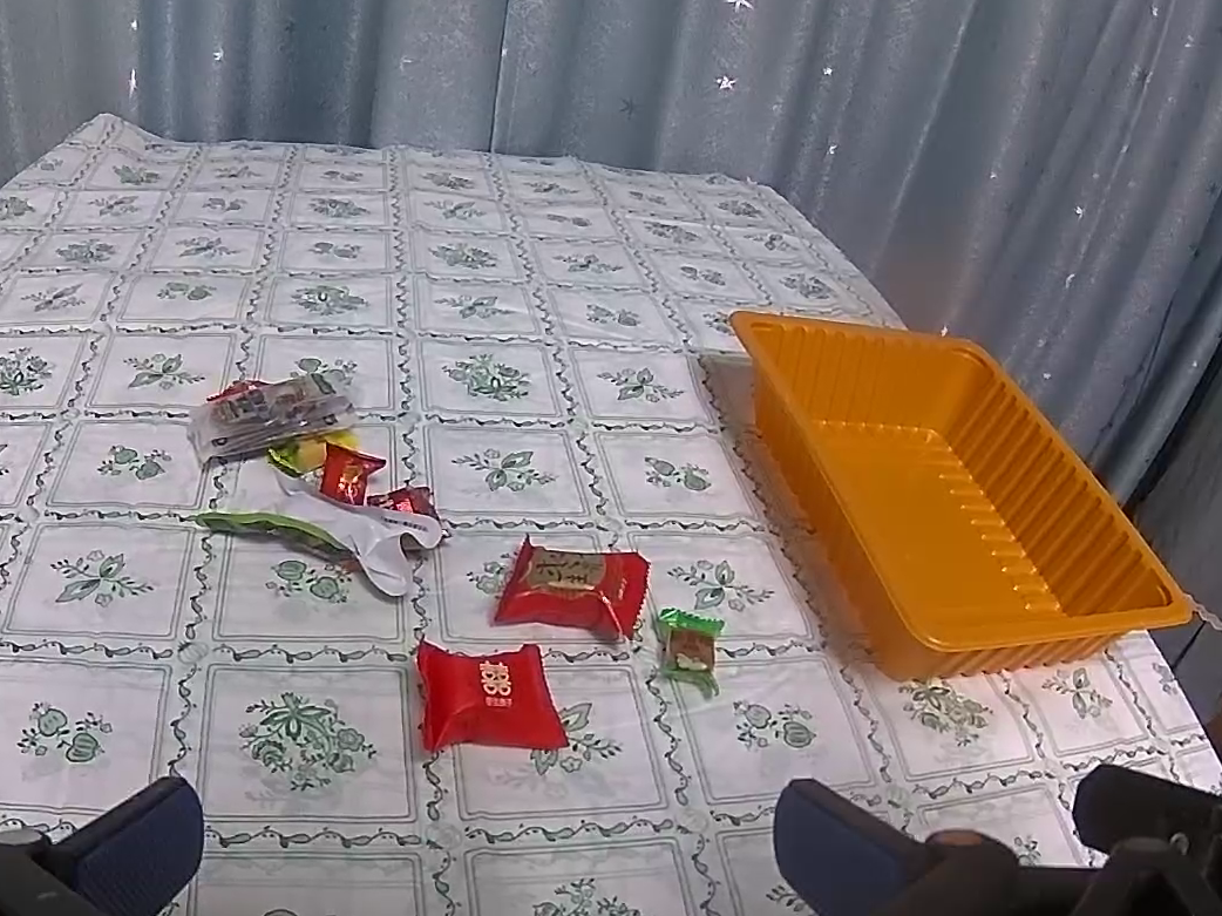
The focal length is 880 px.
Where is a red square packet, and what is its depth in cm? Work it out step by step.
Position in the image: (487, 697)
Edge pixels: (491, 654), (492, 747)
Apparent span = sqrt((492 - 491)^2 + (747 - 654)^2) = 93 px
Physical span: about 3.7 cm
Distance = focal length * physical span / apparent span = 880 * 3.7 / 93 = 35.0 cm
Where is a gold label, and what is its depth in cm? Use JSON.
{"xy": [572, 577], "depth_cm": 38.3}
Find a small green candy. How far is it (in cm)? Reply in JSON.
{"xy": [686, 644], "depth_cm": 38.5}
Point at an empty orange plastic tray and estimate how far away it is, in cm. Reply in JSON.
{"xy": [989, 583], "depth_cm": 46.6}
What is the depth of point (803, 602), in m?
0.435
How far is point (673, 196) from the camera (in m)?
0.824
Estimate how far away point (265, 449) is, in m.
0.464
